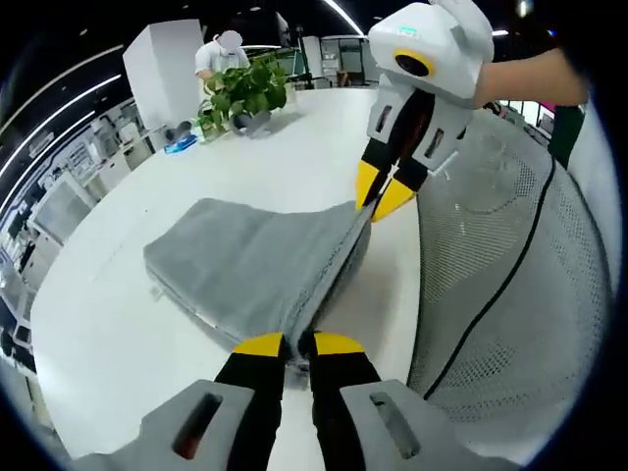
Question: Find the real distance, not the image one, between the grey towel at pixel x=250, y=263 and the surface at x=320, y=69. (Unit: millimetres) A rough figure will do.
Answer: 7057

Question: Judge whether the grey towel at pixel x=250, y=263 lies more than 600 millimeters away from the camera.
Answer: no

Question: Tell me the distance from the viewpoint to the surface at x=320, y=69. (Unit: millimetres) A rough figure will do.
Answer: 4877

